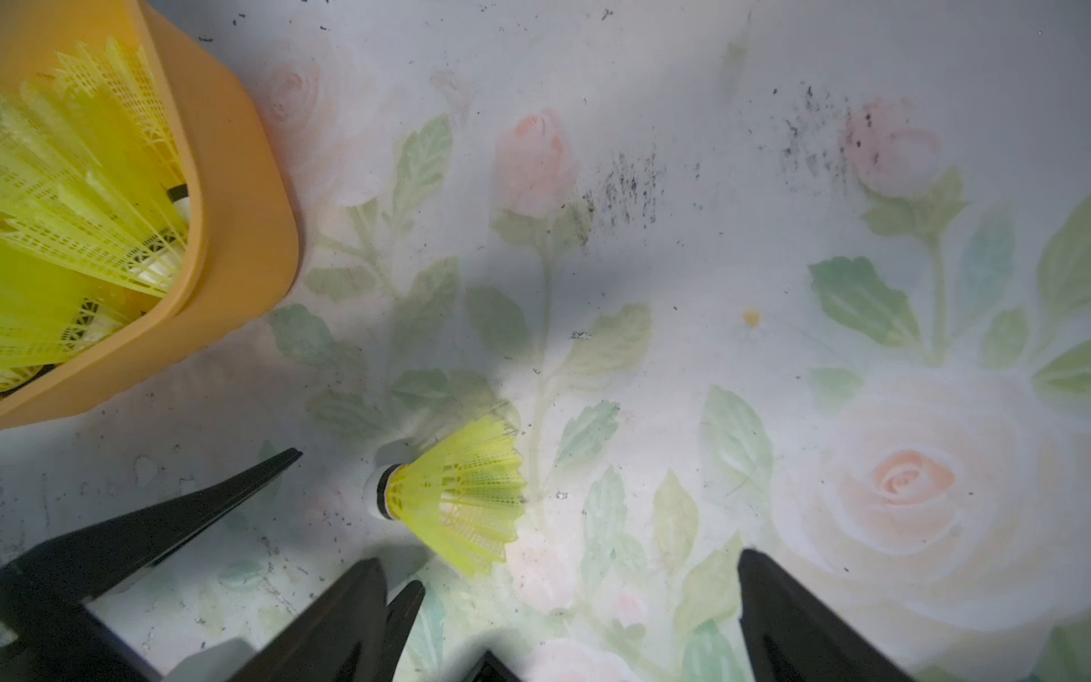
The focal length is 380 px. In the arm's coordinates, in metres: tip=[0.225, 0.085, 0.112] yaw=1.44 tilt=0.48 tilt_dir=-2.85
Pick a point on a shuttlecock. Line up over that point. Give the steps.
Shuttlecock: pixel (452, 495)
Spot straight below the gripper: (594, 453)
Gap right in the picture ≈ -0.072 m
Gap up in the picture ≈ -0.022 m
Picture right, in the arm's axes = (cos(yaw), sin(yaw)) = (cos(1.44), sin(1.44)) = (0.130, 0.991)
Picture up, in the arm's axes = (-sin(yaw), cos(yaw)) = (-0.991, 0.130)
Move = gap right × picture right + gap up × picture up = -0.072 × (0.130, 0.991) + (-0.022) × (-0.991, 0.130) = (0.012, -0.074) m
Target = tip + move = (0.225, 0.085) + (0.012, -0.074) = (0.237, 0.011) m
Length of the move = √(0.012² + (-0.074)²) = 0.075 m
Already lined up (within 0.02 m)? 0.075 ≥ 0.02, so no
